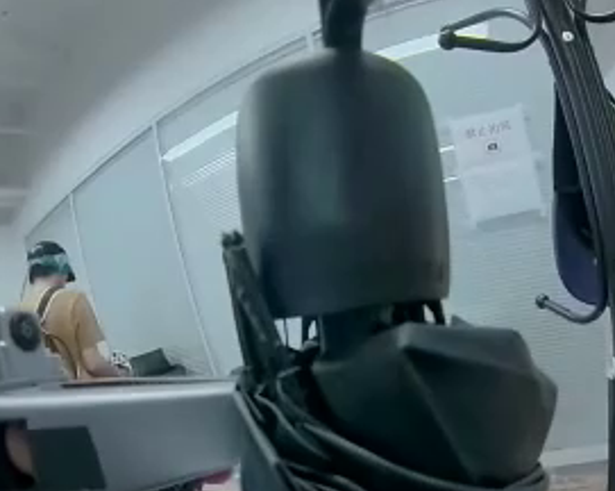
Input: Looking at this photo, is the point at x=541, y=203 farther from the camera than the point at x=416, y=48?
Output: nope
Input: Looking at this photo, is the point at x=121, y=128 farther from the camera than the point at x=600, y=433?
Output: yep
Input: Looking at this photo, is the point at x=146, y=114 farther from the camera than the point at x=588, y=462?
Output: yep
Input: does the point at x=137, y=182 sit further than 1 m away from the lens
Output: yep
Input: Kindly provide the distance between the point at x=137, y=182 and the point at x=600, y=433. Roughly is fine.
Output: approx. 3.1 m
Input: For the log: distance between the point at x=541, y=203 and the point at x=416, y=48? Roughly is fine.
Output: approx. 0.9 m
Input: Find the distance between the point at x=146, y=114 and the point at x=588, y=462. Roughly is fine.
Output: approx. 3.3 m
